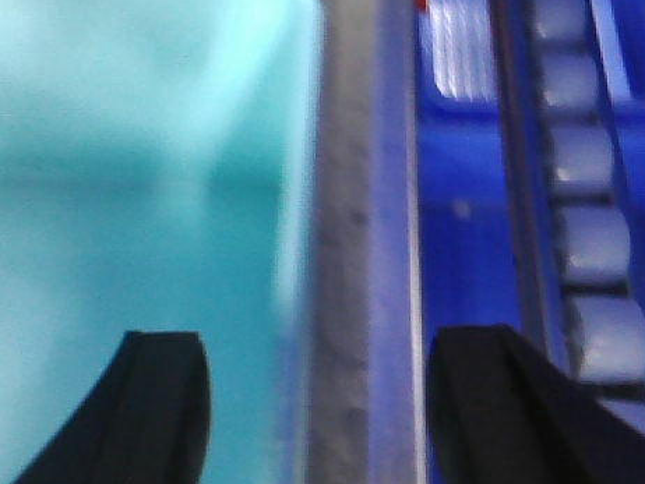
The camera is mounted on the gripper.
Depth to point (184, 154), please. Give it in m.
approximately 0.241 metres
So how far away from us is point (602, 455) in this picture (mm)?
approximately 79 millimetres
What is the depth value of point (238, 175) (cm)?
approximately 24.8 centimetres
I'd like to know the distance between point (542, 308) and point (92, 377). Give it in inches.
approximately 6.5 inches
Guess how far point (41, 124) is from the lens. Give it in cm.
approximately 23.2 centimetres
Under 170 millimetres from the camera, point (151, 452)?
yes
